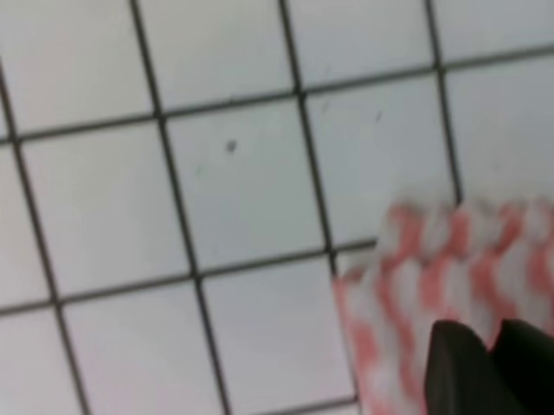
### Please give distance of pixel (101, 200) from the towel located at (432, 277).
10.2 cm

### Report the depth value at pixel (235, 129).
16.1 cm

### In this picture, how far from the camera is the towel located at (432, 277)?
15.4 cm

